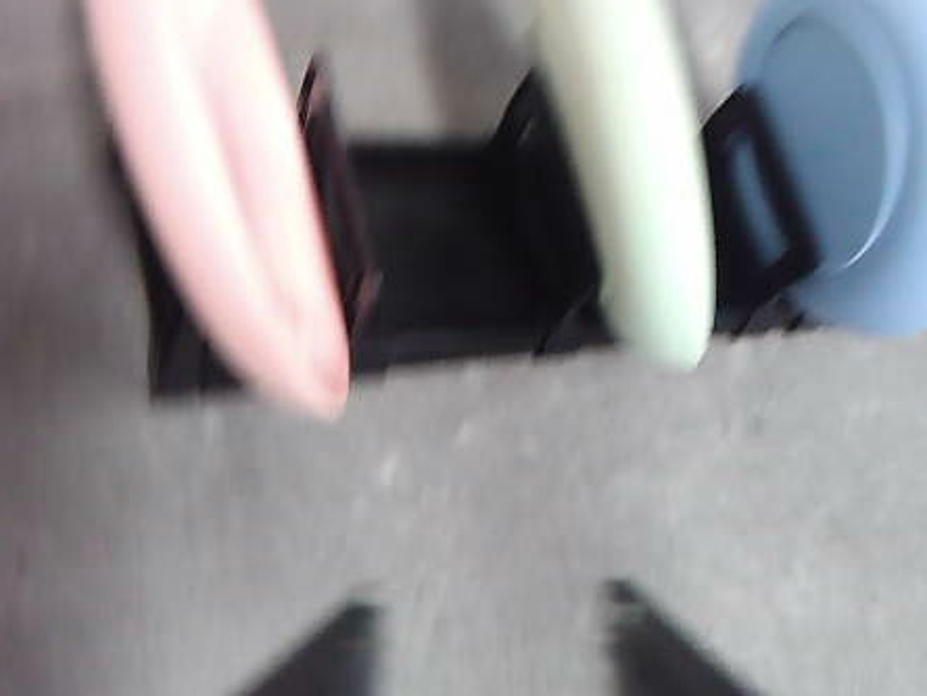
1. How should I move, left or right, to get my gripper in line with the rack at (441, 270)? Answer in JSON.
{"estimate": "left"}
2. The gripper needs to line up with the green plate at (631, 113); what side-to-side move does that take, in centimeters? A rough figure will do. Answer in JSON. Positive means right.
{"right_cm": 4}
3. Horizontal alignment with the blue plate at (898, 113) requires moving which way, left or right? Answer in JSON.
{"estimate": "right"}
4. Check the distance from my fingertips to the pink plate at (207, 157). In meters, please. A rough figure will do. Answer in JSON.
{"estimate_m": 0.17}
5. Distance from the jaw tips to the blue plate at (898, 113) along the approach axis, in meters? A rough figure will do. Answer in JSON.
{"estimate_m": 0.31}
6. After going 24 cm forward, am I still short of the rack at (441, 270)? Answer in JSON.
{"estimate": true}
